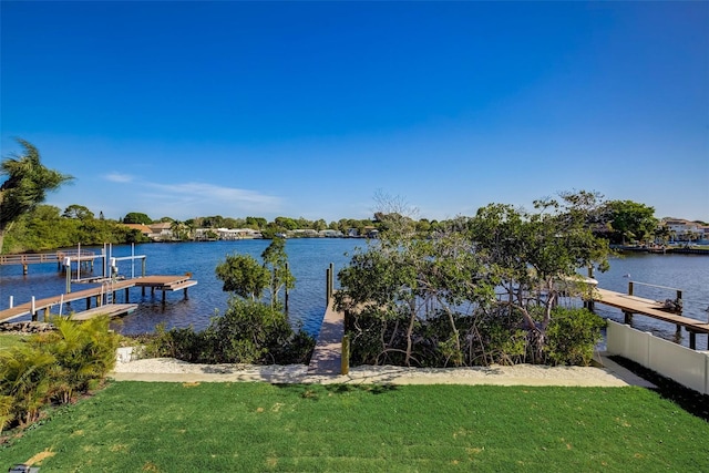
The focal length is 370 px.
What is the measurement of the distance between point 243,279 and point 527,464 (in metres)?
9.80

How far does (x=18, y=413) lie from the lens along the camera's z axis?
19.5 ft

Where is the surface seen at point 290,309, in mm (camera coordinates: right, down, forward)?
(-3411, 3915, 20078)

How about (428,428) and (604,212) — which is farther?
(604,212)

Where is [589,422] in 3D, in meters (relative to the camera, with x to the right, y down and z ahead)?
(3.83, 3.03, 6.11)

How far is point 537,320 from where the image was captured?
393 inches

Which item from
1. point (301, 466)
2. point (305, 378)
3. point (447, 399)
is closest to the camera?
point (301, 466)

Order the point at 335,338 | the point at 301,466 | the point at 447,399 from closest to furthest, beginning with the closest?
1. the point at 301,466
2. the point at 447,399
3. the point at 335,338

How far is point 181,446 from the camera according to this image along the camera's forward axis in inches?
210

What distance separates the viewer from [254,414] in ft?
20.8

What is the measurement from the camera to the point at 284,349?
982cm

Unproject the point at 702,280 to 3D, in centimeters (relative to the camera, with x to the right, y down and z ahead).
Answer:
(2679, 341, 2883)

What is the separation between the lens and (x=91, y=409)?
651 cm

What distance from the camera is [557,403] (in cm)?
675

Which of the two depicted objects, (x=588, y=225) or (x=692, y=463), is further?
(x=588, y=225)

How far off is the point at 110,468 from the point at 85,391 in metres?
3.13

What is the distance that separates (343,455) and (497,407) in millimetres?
3061

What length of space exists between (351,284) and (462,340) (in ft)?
10.1

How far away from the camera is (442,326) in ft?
32.2

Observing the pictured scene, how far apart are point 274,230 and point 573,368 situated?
1129 centimetres

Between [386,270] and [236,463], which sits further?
[386,270]

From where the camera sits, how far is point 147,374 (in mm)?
8344

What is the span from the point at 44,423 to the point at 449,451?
6.35 metres
